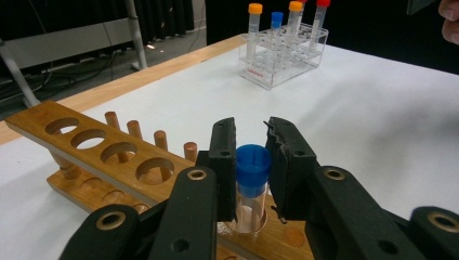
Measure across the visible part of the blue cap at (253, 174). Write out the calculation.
Physical size ≈ 2.0 cm
Edges: (253, 144), (253, 196)
Size in the image = 196 − 144 = 52 px
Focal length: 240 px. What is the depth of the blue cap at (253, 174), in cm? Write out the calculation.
Distance = focal length × physical size / size in the image = 240 × 2.0 / 52 = 9.2 cm
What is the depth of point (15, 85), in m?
1.637
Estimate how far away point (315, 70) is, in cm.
46.6
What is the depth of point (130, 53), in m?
2.143
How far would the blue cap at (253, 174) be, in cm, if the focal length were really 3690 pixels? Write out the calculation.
Distance = focal length × physical size / size in the image = 3690 × 2.0 / 52 = 141.9 cm
